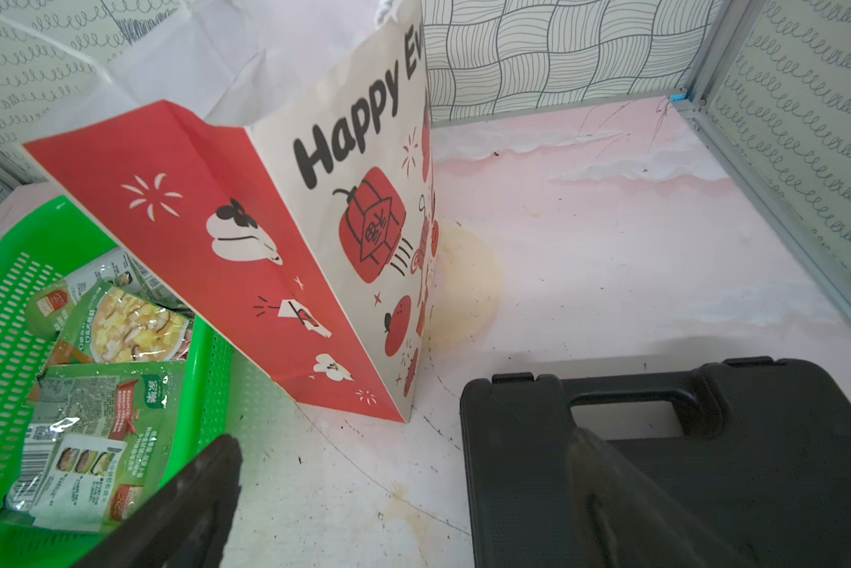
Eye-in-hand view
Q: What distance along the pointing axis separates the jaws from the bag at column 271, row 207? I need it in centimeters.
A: 6 cm
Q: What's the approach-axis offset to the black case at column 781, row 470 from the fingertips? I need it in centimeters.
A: 6 cm
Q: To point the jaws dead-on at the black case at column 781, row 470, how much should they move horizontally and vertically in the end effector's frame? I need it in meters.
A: 0.21 m right, then 0.10 m down
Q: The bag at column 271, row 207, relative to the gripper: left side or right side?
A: Left
